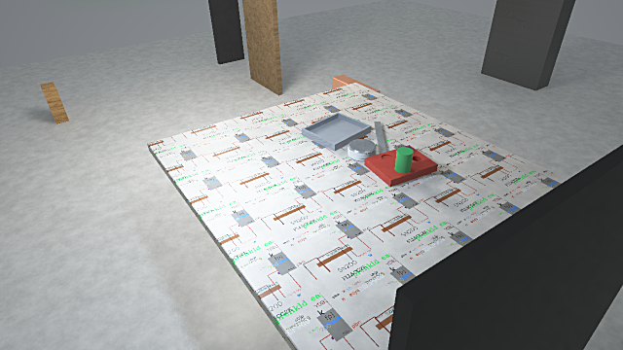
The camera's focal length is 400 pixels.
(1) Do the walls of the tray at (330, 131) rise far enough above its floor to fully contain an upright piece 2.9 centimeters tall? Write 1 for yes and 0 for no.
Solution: 0
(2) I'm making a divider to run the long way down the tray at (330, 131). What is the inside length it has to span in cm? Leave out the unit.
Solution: 16.2
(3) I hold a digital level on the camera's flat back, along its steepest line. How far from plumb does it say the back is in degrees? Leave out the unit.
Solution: 34
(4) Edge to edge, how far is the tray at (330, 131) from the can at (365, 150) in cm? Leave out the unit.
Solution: 3.1
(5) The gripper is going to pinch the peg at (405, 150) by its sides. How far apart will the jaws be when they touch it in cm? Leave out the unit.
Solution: 4.4
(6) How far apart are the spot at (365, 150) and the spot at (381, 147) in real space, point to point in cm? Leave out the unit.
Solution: 8.4
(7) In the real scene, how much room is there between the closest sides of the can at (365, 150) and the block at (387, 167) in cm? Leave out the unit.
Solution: 0.9
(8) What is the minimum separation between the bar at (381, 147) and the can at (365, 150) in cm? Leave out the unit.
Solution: 1.1
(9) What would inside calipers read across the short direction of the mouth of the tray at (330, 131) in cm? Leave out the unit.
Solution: 13.9
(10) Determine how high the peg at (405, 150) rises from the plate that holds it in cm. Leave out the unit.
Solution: 5.9
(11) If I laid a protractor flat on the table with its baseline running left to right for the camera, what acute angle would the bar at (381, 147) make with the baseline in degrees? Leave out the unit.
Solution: 87
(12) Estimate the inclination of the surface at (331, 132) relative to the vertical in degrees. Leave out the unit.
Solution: 90
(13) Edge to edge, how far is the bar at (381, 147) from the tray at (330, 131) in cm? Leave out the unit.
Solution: 1.5
